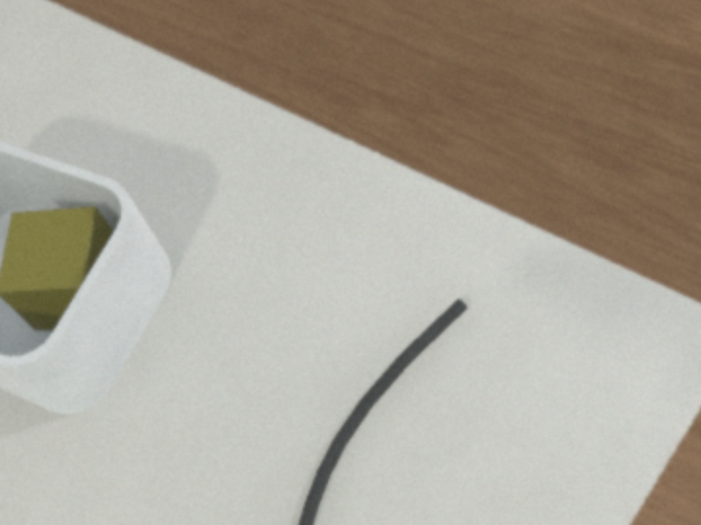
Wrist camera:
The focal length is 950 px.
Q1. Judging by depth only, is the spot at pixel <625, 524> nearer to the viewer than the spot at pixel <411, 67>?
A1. Yes.

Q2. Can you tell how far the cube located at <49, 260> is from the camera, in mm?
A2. 416 millimetres.

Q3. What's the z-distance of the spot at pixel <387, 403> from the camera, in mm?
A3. 407 millimetres.

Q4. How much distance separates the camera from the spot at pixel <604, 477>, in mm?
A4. 379 millimetres.

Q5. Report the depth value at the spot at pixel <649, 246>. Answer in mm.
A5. 1140 millimetres.

